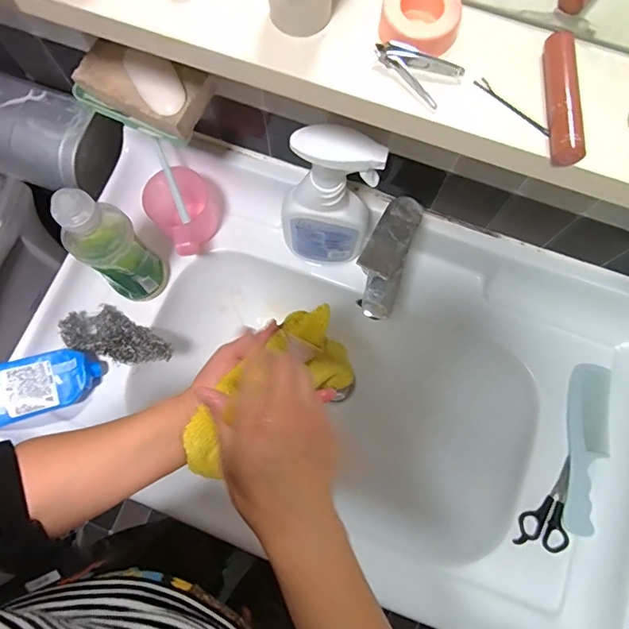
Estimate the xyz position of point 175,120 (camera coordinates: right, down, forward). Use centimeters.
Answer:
(-14.0, -19.5, 46.6)

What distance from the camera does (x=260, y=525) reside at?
30.8cm

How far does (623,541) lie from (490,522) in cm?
15.0

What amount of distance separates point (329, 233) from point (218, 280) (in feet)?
0.70

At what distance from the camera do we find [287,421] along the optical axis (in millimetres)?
324

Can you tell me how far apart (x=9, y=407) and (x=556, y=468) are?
2.332ft

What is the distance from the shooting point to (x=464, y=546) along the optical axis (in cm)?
60.5

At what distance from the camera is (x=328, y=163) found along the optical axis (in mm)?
449

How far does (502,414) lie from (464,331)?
0.426ft

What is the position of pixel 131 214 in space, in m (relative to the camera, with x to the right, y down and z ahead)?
(-0.274, -0.149, 0.695)

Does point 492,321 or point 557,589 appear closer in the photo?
point 557,589

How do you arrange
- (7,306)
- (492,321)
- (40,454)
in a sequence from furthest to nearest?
(7,306), (492,321), (40,454)

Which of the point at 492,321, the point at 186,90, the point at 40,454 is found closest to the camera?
the point at 40,454

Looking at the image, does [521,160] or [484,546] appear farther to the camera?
[484,546]

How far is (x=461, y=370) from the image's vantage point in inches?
27.59

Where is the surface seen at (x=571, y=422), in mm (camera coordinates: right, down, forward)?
(349, 147, 631)

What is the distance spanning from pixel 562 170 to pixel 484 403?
0.45 m

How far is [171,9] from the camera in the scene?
0.33 m

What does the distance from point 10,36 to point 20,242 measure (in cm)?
61.8

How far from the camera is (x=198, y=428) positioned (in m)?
0.41

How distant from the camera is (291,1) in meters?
0.29

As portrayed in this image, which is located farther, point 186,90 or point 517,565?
point 517,565

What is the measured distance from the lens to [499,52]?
312 mm
